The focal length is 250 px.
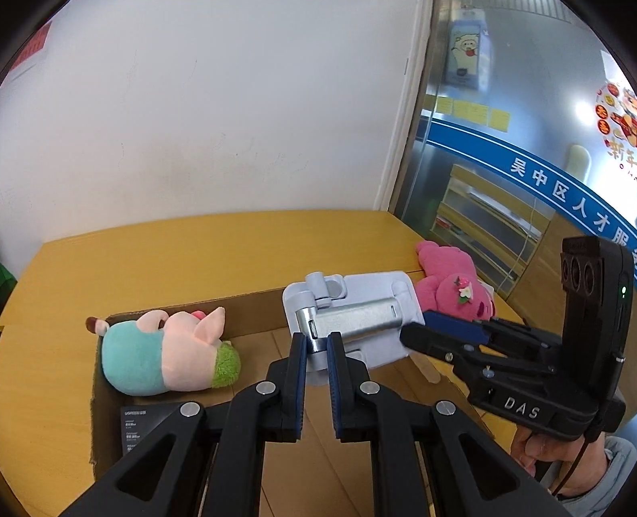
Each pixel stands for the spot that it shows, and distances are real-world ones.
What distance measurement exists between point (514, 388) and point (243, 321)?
1.174 ft

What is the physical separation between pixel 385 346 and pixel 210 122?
0.702 metres

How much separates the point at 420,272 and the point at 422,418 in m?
0.634

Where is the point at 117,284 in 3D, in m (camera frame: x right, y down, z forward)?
(-0.436, 0.047, 0.402)

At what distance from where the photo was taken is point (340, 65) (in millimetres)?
605

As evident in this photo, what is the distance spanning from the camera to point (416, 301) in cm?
17.1

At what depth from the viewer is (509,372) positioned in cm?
9.1

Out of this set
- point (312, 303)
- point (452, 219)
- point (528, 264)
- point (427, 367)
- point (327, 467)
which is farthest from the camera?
point (452, 219)

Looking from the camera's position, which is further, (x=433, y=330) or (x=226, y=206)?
(x=226, y=206)

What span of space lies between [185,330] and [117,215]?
1.997ft

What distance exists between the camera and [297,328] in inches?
5.19

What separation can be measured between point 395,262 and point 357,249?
0.112 meters

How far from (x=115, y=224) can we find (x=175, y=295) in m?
0.439

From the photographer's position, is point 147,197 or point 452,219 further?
point 452,219

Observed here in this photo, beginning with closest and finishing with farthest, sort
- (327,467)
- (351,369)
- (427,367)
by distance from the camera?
(351,369) → (327,467) → (427,367)

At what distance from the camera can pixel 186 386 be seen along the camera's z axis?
23.7cm

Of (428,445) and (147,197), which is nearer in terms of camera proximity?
(428,445)

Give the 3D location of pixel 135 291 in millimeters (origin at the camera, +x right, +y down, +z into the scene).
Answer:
(-374, 61, 401)

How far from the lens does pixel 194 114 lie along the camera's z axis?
53.5 cm

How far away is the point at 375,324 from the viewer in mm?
148

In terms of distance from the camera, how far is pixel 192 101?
511mm

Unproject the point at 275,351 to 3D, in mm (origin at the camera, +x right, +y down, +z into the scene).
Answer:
(-68, 144, 361)

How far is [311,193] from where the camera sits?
846 millimetres
